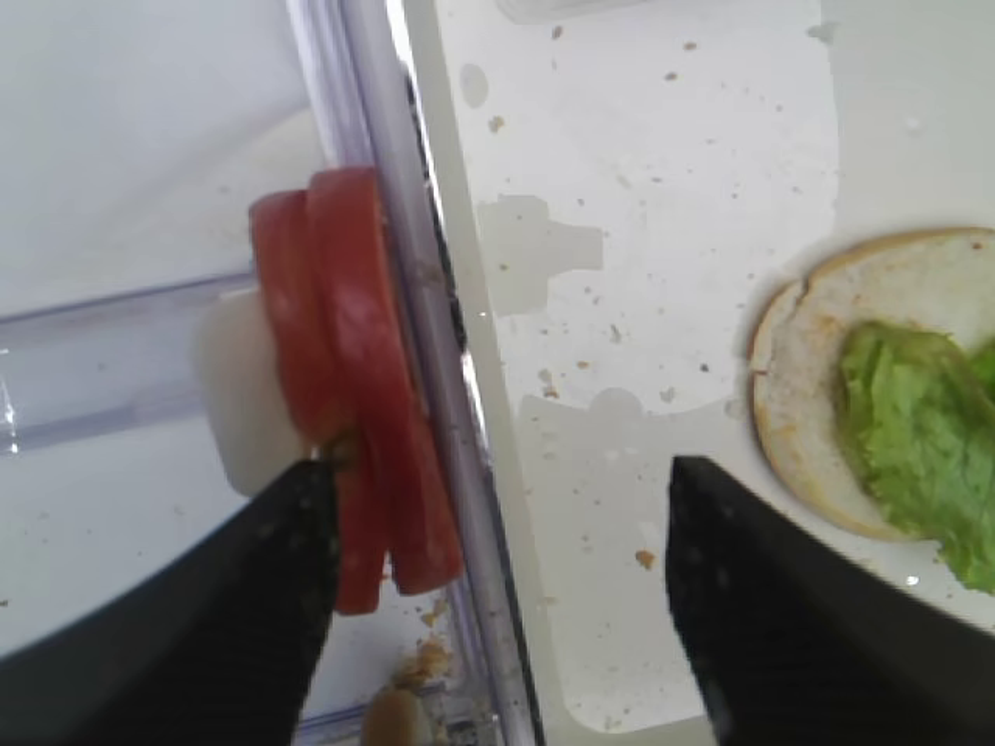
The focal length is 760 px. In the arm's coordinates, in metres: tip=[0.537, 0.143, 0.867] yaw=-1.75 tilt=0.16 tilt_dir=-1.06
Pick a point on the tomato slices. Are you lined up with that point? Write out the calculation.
Tomato slices: pixel (350, 390)
Going straight down, the gripper lands at: (460, 357)
Error right in the image ≈ -0.025 m
Error up in the image ≈ 0.012 m, after correcting for the viewing angle (in raw pixels, the point is below the landing spot)
Image right, in the arm's axes = (cos(yaw), sin(yaw)) = (cos(-1.75), sin(-1.75)) = (-0.178, -0.984)
Image up, in the arm's axes = (-sin(yaw), cos(yaw)) = (0.984, -0.178)
Move = error right × image right + error up × image up = -0.025 × (-0.178, -0.984) + 0.012 × (0.984, -0.178) = (0.016, 0.022) m
Target = tip + move = (0.537, 0.143) + (0.016, 0.022) = (0.553, 0.165) m
Length of the move = √(0.016² + 0.022²) = 0.027 m
Lined up (within 0.02 m)? 0.027 ≥ 0.02, so no
